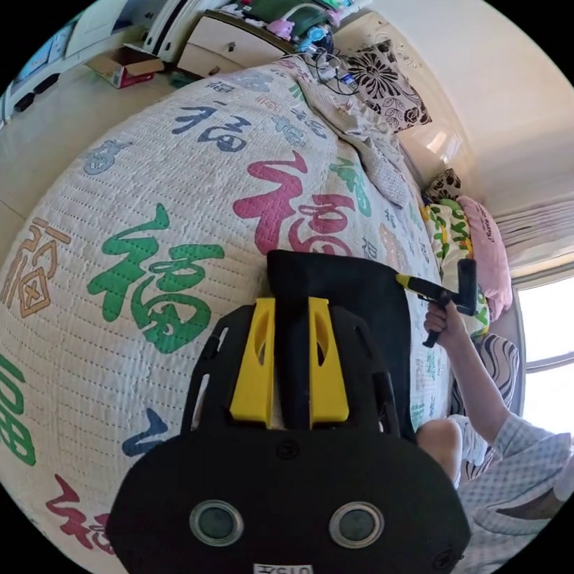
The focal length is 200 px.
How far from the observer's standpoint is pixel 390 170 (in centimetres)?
48.0

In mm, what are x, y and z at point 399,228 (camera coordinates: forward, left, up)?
(547, -355, 188)

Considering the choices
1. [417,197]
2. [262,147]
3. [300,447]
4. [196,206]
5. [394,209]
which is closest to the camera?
[300,447]

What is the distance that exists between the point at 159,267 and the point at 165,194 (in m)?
0.07

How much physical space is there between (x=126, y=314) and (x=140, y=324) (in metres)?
0.01

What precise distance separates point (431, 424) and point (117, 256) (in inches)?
27.05

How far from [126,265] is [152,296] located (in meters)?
0.03

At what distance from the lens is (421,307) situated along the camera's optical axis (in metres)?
0.52

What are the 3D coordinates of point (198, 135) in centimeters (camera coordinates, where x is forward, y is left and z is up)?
(19.2, 11.3, 19.2)

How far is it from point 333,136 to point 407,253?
40.6 centimetres

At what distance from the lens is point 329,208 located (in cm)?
30.8

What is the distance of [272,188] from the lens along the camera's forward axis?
0.24 metres

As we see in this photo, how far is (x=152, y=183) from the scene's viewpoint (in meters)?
0.15

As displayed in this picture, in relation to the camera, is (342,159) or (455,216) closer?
(342,159)

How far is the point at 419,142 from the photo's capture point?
42.11 inches

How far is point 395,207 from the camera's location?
59.4 cm

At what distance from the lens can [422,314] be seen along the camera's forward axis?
0.51m

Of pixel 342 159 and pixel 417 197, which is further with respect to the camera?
pixel 417 197

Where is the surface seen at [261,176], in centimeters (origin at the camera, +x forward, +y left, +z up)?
(23.4, 3.4, 14.5)

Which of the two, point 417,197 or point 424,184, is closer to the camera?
point 417,197

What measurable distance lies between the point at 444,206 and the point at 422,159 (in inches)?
21.00

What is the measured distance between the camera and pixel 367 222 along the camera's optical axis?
398 mm

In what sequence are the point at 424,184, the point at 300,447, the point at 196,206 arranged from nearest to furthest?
the point at 300,447
the point at 196,206
the point at 424,184
